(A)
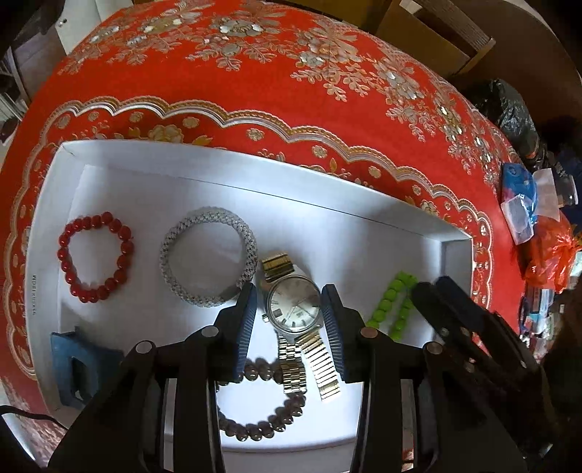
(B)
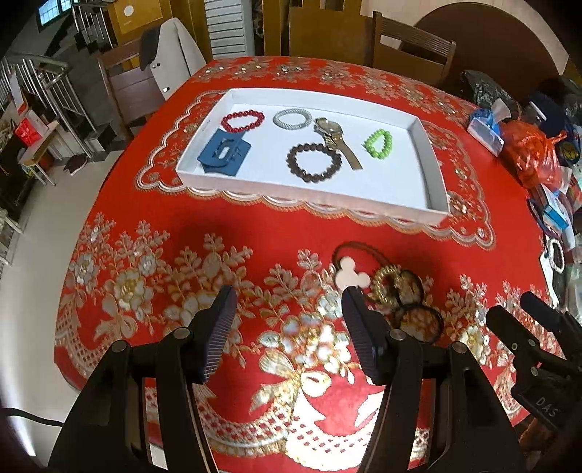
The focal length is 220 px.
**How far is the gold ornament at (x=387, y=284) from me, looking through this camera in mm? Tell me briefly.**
Roughly 213 millimeters from the viewpoint.

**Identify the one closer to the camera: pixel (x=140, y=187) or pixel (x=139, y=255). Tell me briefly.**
Pixel (x=139, y=255) sits closer.

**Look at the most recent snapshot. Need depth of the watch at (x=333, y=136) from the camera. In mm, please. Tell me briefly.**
It's roughly 294 millimeters from the lens.

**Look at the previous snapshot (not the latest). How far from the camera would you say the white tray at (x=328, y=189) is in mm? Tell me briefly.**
About 131 millimeters.

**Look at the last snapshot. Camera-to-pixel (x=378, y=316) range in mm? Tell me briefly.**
About 90 millimeters from the camera.

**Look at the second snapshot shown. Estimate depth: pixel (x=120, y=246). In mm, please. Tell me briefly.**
Its depth is about 230 millimeters.

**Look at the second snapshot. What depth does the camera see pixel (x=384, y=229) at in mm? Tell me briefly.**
About 244 millimeters.

